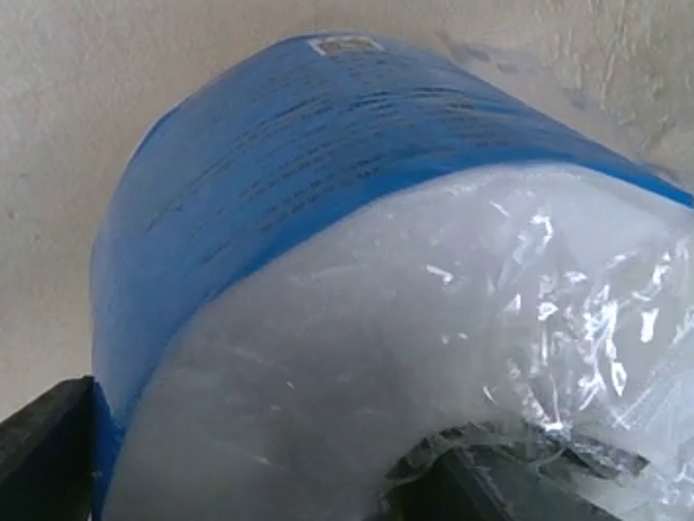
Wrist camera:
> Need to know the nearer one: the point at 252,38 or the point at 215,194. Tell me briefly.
Looks like the point at 215,194.
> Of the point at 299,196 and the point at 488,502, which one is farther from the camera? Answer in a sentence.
The point at 299,196 sits farther back.
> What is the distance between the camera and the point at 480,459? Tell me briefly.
Roughly 10.5cm from the viewpoint.
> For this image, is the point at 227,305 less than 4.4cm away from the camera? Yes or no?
no
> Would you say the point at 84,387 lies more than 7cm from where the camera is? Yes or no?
yes
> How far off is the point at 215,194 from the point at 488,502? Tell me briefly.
About 6.1cm.
